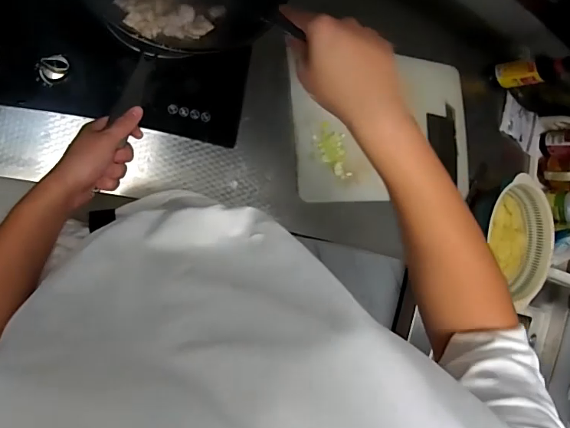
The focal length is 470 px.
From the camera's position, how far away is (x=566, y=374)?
1081 millimetres

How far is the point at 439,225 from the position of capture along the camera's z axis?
1.310 ft

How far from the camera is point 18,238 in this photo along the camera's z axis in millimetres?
397

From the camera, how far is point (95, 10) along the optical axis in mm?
616

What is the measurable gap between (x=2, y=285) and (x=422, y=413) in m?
0.37

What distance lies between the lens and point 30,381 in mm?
236

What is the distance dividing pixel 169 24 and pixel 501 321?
55.0 centimetres

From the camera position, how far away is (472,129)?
3.251ft

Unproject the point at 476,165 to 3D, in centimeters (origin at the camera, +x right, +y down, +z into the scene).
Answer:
(43.1, -12.1, 99.4)

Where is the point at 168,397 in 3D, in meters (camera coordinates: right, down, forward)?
(-0.061, 0.099, 0.237)

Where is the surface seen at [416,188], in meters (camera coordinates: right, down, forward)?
(0.114, -0.024, 0.400)

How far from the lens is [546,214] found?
96.2 centimetres

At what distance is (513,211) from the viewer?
0.99m

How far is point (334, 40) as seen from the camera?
400mm
